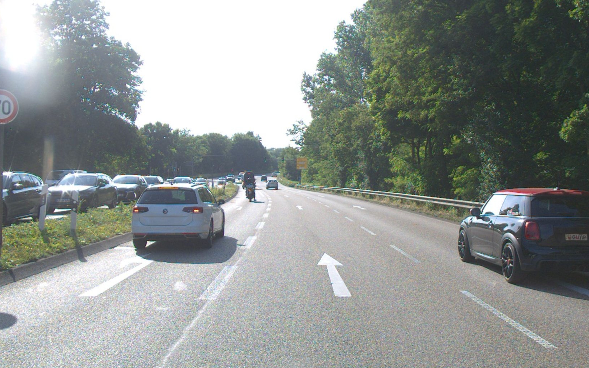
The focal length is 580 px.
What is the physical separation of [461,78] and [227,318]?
19.3 m

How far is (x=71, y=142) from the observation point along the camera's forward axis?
194ft

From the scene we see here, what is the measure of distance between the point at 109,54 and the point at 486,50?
166ft

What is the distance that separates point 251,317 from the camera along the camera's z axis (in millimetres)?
6689

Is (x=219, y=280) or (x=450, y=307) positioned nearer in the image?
(x=450, y=307)

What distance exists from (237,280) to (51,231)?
5.89m

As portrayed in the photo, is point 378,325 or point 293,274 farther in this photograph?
point 293,274

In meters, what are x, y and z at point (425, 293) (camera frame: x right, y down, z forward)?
(1.85, 1.47, 8.14)

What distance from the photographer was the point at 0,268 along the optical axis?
920 cm

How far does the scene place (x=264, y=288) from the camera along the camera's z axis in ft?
27.7

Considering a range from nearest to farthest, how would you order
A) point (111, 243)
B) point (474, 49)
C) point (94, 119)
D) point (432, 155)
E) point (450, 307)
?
point (450, 307) → point (111, 243) → point (474, 49) → point (432, 155) → point (94, 119)

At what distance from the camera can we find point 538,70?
21673mm

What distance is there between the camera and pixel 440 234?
16845mm

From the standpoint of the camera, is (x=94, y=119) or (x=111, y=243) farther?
(x=94, y=119)

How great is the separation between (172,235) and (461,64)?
16.3 m

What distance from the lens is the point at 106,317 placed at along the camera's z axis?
6682 millimetres

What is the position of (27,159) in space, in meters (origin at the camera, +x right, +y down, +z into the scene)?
(-23.74, -2.08, 52.35)

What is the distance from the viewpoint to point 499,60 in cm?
2347

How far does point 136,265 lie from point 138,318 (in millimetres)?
4509

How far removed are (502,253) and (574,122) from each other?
30.4 feet

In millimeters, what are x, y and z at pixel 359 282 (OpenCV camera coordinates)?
(1017, 1464, 9035)

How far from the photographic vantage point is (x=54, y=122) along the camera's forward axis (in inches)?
2065

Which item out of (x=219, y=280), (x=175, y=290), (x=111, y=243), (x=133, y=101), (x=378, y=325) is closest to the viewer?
(x=378, y=325)
